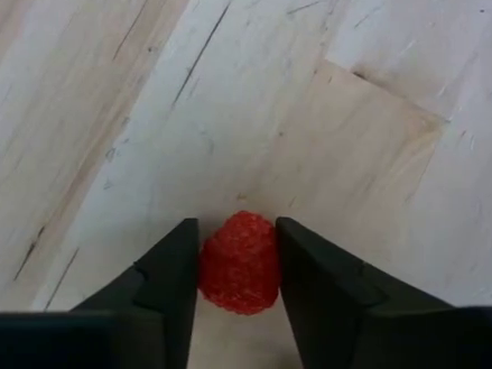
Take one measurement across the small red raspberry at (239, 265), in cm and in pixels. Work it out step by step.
Actual size ≈ 2.7 cm
Edge pixels: (239, 211), (239, 314)
Size in the image = 314 - 211 = 103 px
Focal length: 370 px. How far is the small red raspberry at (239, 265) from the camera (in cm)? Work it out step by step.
Depth = focal length · actual size / size in the image = 370 · 2.7 / 103 = 9.7 cm
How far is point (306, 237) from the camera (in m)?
0.090
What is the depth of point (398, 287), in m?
0.065
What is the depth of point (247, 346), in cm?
10.4
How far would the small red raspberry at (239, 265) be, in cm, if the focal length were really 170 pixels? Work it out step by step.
Depth = focal length · actual size / size in the image = 170 · 2.7 / 103 = 4.5 cm
